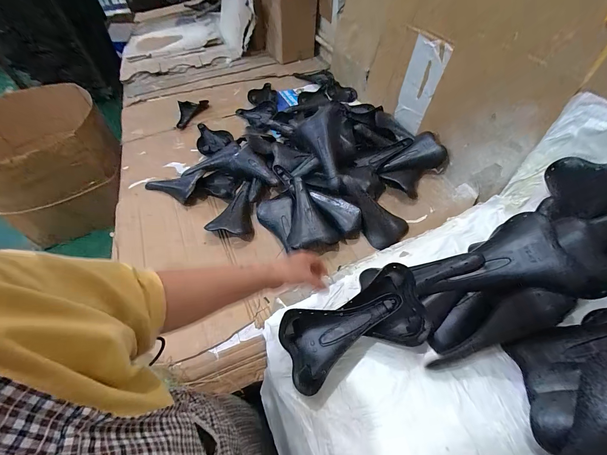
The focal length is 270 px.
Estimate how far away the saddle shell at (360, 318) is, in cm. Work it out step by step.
Endpoints: (280, 343), (415, 281)
Actual size ≈ 29.6 cm
Size in pixels = sqrt((415 - 280)^2 + (343 - 281)^2) = 149 px
Depth = focal length * actual size / size in pixels = 270 * 29.6 / 149 = 53.6 cm
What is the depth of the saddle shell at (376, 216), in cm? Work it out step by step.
Endpoints: (341, 176), (408, 231)
Actual size ≈ 26.6 cm
Size in pixels = sqrt((408 - 341)^2 + (231 - 176)^2) = 87 px
Depth = focal length * actual size / size in pixels = 270 * 26.6 / 87 = 82.6 cm
